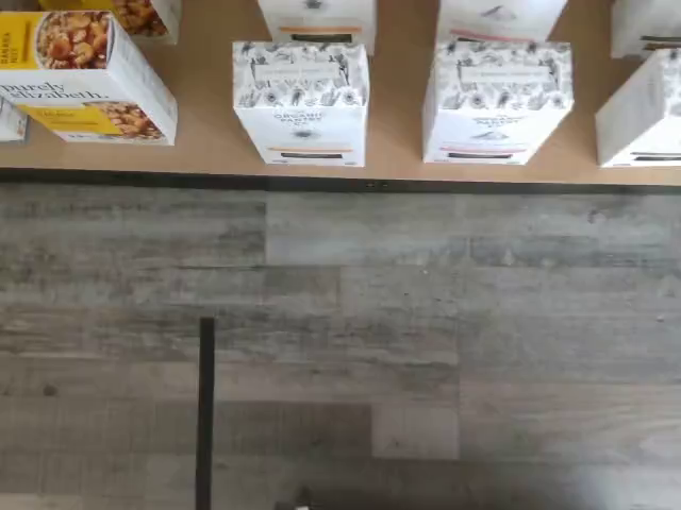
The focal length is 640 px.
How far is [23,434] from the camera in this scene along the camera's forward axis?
2.653ft

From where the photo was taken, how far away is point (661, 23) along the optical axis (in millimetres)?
699

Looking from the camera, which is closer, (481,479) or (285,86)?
(285,86)

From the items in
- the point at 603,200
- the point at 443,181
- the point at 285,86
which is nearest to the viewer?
the point at 285,86

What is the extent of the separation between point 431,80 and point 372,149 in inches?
5.33

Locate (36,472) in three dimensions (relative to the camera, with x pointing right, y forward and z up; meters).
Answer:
(-0.389, 0.802, -0.256)

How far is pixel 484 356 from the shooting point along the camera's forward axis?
0.799 meters

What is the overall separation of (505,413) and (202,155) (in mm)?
484

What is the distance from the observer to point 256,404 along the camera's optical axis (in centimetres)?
80.2

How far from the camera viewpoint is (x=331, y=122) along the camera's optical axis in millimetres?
624

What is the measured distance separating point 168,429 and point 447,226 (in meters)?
0.434

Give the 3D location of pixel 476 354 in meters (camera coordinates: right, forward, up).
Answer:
(0.158, 0.800, -0.109)

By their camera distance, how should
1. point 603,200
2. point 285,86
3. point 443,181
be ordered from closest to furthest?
point 285,86 → point 443,181 → point 603,200

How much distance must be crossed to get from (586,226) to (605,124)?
0.476ft

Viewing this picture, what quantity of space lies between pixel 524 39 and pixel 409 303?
0.334m

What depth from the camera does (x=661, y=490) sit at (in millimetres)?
772

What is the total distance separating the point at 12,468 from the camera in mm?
804

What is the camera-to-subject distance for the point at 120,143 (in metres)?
0.774

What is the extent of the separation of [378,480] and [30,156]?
0.575 m

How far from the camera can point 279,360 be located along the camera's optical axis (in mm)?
808

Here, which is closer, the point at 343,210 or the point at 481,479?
the point at 481,479

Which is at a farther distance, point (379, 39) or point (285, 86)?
point (379, 39)

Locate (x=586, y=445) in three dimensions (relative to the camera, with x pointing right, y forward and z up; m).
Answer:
(0.287, 0.781, -0.217)
